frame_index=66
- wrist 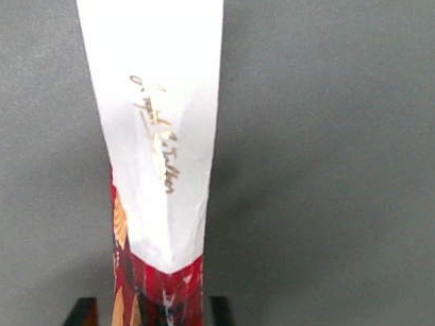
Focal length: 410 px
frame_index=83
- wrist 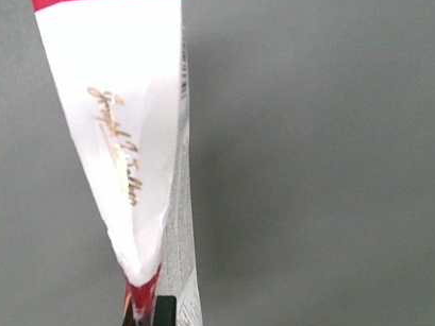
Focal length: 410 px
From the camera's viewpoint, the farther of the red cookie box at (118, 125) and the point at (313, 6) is the point at (313, 6).
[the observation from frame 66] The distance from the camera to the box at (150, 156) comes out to 11.8 centimeters.
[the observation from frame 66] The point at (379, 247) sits 24.8 centimeters from the camera.
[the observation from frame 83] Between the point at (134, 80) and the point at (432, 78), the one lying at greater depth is the point at (432, 78).
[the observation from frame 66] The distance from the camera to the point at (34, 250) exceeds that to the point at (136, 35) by 11.1 centimeters.
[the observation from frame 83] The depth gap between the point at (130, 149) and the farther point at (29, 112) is 21.1 centimeters.
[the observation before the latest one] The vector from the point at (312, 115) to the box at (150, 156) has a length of 13.3 centimeters.
